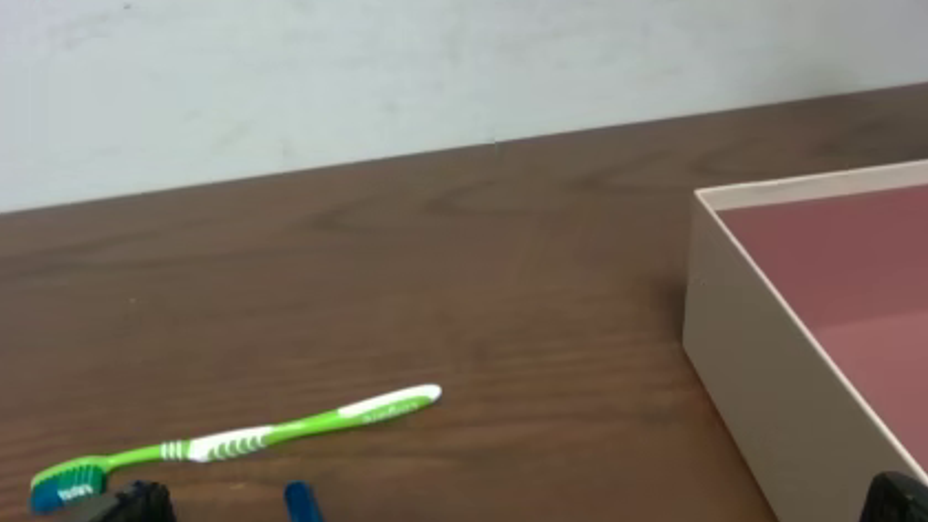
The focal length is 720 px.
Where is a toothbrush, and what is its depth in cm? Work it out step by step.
Location: (69, 481)
Endpoints: (32, 493), (428, 385)
Apparent size = √((428 − 32)² + (493 − 385)²) = 410 px
Physical size ≈ 18.0 cm
Distance from the camera = focal length × physical size / apparent size = 720 × 18.0 / 410 = 31.6 cm
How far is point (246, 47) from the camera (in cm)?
54.7
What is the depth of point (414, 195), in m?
0.548
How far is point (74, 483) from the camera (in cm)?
31.3
